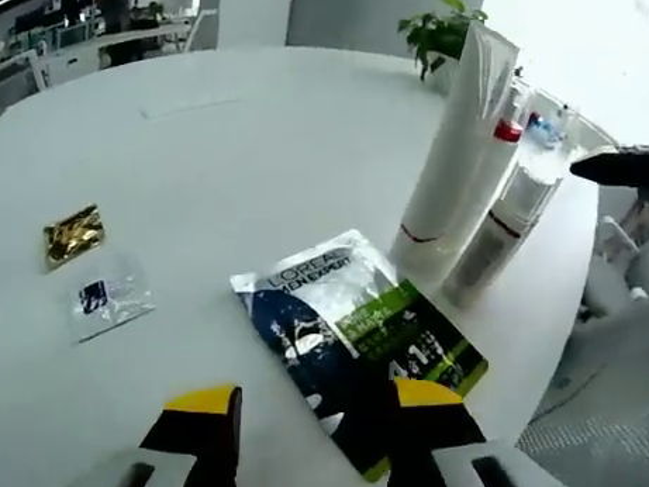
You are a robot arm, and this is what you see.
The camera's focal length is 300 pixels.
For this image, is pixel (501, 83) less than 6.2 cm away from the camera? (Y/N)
N
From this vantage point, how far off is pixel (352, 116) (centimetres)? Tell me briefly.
Pixel (352, 116) lies at roughly 47.2 cm from the camera.
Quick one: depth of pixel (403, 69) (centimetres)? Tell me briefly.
The photo places pixel (403, 69) at a depth of 102.4 cm.
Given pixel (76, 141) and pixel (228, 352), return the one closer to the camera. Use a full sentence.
Of pixel (228, 352) and pixel (76, 141), the one nearer the lens is pixel (228, 352).
